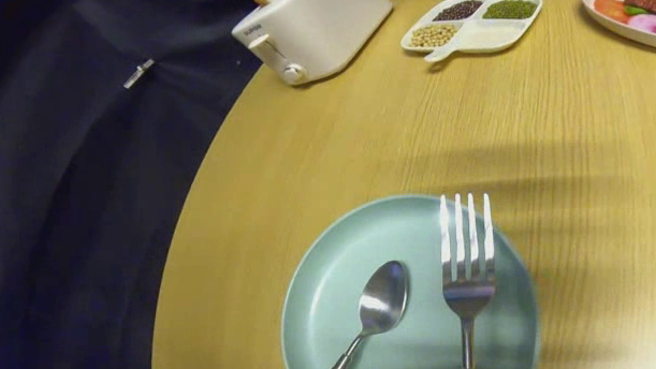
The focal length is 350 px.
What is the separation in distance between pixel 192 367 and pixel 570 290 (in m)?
0.443

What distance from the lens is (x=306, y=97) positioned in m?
0.507

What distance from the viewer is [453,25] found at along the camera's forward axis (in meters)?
0.394

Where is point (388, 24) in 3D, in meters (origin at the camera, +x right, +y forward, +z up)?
(0.064, 0.524, 0.305)

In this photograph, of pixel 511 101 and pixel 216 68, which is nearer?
pixel 511 101

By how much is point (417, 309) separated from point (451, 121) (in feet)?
0.641

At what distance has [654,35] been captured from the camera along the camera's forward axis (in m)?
0.206

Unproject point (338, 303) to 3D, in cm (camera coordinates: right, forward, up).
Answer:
(0.5, 26.9, -10.7)

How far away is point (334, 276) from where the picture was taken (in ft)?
0.929

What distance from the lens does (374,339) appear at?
236mm

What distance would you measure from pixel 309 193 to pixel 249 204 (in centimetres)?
10.7

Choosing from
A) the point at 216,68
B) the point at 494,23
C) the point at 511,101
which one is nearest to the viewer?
the point at 511,101

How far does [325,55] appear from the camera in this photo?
46.4 centimetres

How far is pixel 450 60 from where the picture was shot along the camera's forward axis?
14.51 inches

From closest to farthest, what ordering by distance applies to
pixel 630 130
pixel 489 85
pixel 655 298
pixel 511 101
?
pixel 655 298
pixel 630 130
pixel 511 101
pixel 489 85

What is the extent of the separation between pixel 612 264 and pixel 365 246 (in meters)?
0.187

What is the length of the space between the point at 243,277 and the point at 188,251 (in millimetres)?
174

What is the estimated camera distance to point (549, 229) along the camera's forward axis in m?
0.201

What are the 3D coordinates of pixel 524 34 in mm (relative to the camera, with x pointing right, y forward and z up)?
(194, 331, 214)

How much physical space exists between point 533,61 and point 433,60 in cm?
10.2

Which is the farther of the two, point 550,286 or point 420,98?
point 420,98

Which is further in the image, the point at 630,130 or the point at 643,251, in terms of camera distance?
the point at 630,130

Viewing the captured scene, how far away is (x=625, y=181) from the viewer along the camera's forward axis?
0.181 meters
